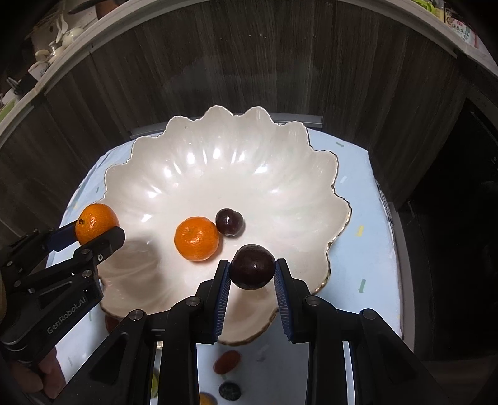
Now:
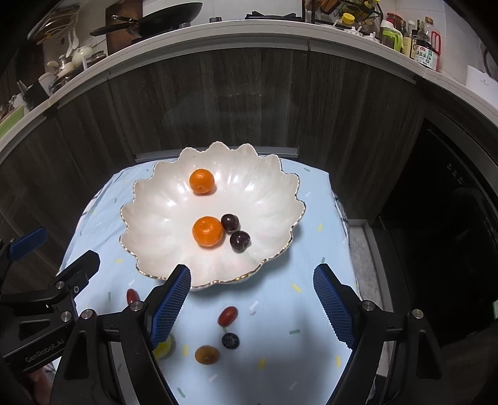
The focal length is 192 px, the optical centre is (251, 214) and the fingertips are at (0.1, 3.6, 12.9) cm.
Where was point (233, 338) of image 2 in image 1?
[233, 391]
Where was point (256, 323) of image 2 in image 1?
[266, 371]
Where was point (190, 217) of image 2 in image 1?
[181, 211]
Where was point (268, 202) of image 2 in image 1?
[288, 191]
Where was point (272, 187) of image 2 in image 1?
[295, 169]
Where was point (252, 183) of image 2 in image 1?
[266, 163]
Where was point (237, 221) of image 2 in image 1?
[240, 220]
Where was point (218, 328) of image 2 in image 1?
[214, 375]
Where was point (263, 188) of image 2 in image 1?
[281, 171]
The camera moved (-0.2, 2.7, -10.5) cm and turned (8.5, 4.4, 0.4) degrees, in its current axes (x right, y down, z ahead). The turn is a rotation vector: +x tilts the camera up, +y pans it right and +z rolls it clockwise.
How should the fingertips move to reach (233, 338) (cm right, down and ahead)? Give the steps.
Match in image 1: (233, 391)
Lens distortion: too large to triangulate
Depth ≈ 19.6 cm
Right of the camera ≈ -2.2 cm
Down from the camera ≈ 15.0 cm
Offset = (right, down, depth) - fingertips = (-2.2, 15.0, 19.6) - (0.1, 3.6, 12.9) = (-2.3, 11.4, 6.7) cm
Is that point where the fingertips would close? no
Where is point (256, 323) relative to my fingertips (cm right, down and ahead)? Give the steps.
Match in image 1: (266, 371)
Lens distortion: too large to triangulate
Depth ≈ 21.8 cm
Right of the camera ≈ 0.6 cm
Down from the camera ≈ 13.9 cm
Offset = (right, down, depth) - fingertips = (0.6, 13.9, 21.8) - (0.1, 3.6, 12.9) = (0.5, 10.3, 8.9) cm
Is that point where the fingertips would close? no
